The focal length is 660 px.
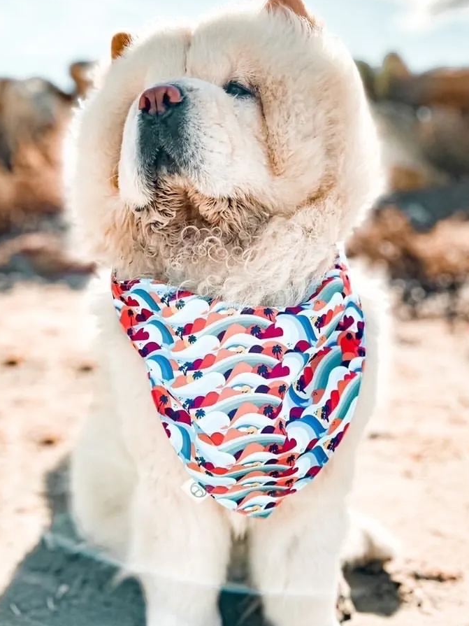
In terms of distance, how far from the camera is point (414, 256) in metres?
6.12

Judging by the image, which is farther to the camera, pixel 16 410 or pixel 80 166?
pixel 16 410

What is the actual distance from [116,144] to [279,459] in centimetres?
90

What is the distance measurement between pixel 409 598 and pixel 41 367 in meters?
2.59

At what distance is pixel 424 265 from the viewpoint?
6025mm

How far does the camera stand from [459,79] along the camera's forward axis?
14020mm

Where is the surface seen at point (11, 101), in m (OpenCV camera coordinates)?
(-4.53, -4.30, 13.15)

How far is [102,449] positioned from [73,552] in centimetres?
48

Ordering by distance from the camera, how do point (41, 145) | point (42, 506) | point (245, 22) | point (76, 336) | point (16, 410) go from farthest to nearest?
1. point (41, 145)
2. point (76, 336)
3. point (16, 410)
4. point (42, 506)
5. point (245, 22)

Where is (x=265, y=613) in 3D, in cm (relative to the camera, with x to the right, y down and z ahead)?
(8, 82, 184)

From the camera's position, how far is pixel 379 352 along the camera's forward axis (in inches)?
72.3

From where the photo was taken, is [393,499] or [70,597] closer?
[70,597]

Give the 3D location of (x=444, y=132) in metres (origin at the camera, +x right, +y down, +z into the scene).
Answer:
(3.85, -3.30, 12.07)

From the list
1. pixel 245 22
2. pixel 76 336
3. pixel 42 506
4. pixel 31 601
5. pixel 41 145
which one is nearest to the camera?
pixel 245 22

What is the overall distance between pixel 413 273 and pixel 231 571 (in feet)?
14.9

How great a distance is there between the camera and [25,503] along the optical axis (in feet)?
8.33

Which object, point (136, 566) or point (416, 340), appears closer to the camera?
point (136, 566)

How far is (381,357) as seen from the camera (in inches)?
72.5

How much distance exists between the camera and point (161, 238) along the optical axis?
1710 mm

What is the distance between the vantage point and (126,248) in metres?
1.76

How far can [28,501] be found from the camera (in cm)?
256

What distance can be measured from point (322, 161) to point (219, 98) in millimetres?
288

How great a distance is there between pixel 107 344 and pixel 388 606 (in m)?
1.19
